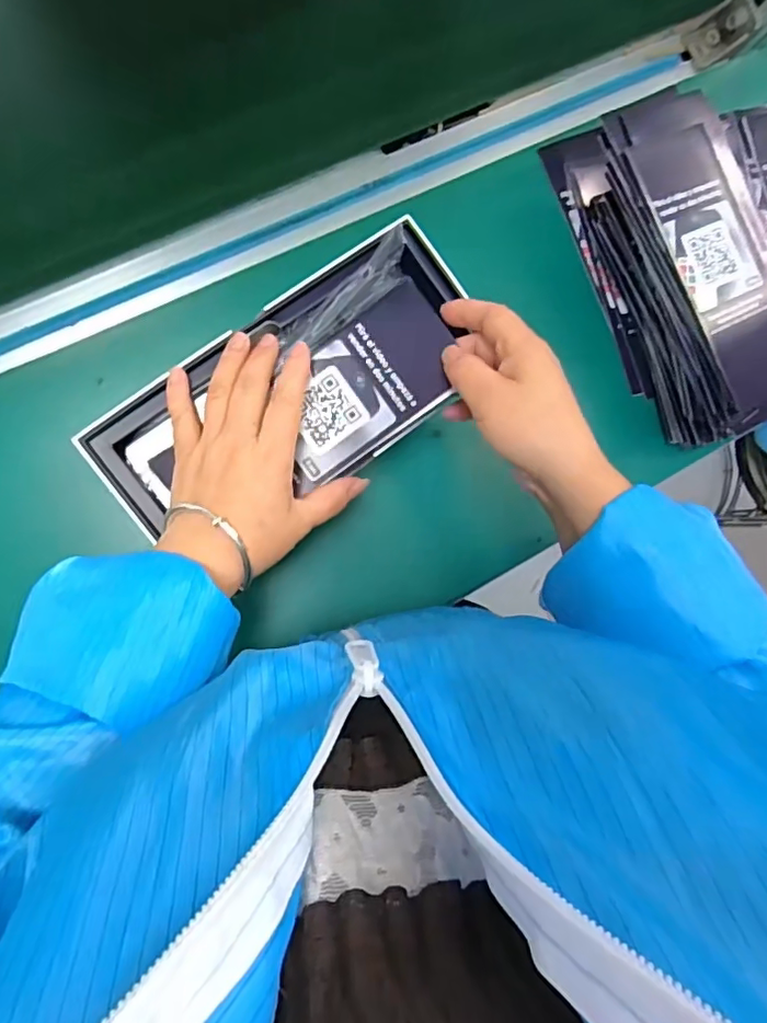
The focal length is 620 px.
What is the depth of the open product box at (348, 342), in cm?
39.0
